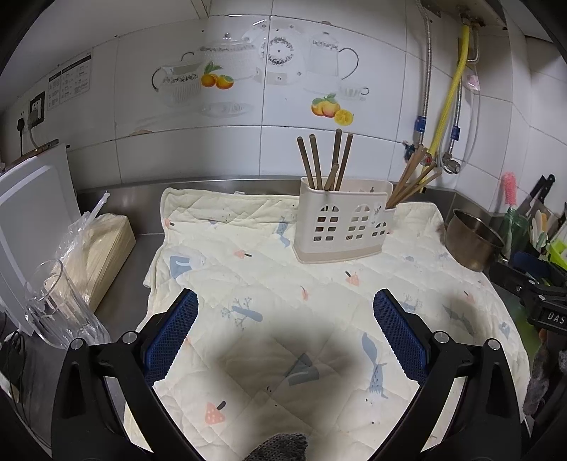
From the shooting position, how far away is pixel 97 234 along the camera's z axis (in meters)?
0.308

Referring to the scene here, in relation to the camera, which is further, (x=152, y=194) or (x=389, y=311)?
(x=152, y=194)

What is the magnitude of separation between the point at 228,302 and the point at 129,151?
0.381m

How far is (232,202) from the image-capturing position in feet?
1.386

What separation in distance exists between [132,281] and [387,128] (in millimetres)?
638

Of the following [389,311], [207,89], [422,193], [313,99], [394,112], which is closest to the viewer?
[389,311]

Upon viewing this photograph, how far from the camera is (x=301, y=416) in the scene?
168 millimetres

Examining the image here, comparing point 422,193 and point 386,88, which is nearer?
point 386,88

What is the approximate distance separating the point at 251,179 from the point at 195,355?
0.337 m

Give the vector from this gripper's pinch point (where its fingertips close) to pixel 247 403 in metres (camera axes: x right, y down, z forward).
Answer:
(-0.040, 0.154, 0.047)

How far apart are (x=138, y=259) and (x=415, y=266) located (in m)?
0.575

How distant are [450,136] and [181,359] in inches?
30.12

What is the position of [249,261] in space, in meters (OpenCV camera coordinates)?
(-0.065, 0.057, 0.387)

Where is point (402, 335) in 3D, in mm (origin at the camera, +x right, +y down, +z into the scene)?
(49, 45, 74)

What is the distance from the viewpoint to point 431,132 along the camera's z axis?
464 mm

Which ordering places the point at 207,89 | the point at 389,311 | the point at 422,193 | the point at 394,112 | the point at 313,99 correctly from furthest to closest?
the point at 422,193 > the point at 394,112 > the point at 313,99 > the point at 207,89 > the point at 389,311

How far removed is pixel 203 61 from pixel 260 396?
0.537 meters

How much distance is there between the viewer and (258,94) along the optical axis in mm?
368

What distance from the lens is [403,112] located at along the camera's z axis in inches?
16.87

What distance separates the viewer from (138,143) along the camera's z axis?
36.2cm

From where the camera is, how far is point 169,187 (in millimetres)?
402

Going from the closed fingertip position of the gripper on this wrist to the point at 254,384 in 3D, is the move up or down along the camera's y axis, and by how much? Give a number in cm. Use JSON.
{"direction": "down", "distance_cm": 14.1}

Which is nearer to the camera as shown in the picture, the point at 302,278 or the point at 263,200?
the point at 302,278

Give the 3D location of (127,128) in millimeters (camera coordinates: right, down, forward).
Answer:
(-335, -214, 336)

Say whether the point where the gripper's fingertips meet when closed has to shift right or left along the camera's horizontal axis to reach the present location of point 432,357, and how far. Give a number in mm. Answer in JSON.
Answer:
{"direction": "right", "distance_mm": 54}

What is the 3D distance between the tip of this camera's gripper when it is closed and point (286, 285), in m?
0.223

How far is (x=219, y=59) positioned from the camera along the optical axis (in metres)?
0.312
